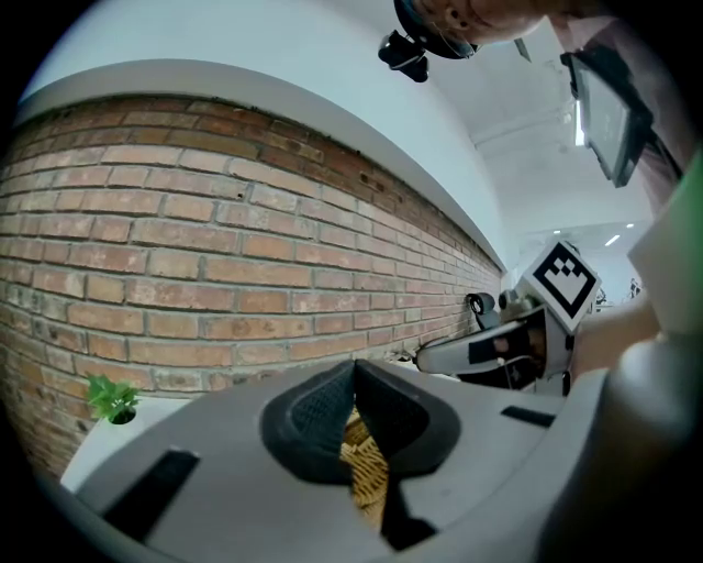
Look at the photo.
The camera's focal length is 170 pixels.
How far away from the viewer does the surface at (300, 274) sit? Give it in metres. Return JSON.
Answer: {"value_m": 0.374}
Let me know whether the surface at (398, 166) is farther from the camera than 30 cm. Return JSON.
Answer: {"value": true}
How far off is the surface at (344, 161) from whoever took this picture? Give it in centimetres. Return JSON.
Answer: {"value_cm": 45.4}
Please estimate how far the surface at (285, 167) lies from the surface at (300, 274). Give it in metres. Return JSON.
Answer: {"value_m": 0.272}
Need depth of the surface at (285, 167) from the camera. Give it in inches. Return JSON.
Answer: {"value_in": 13.8}
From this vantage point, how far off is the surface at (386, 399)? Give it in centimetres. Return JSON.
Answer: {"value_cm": 7.3}
